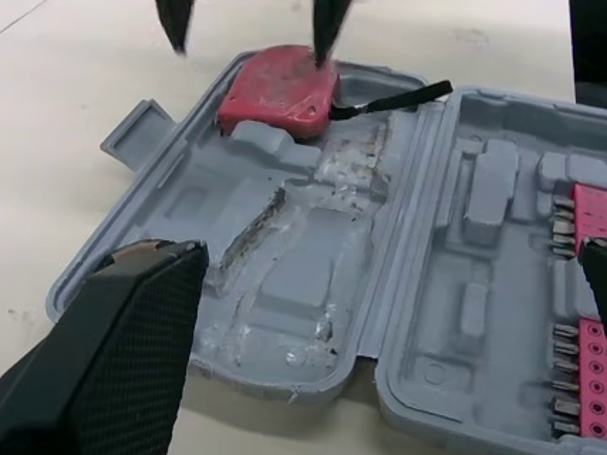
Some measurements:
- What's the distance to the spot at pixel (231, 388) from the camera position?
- 210 mm
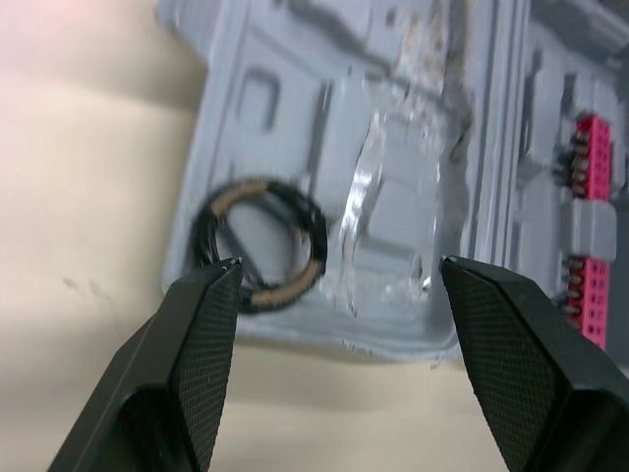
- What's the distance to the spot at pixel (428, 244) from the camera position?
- 170 mm
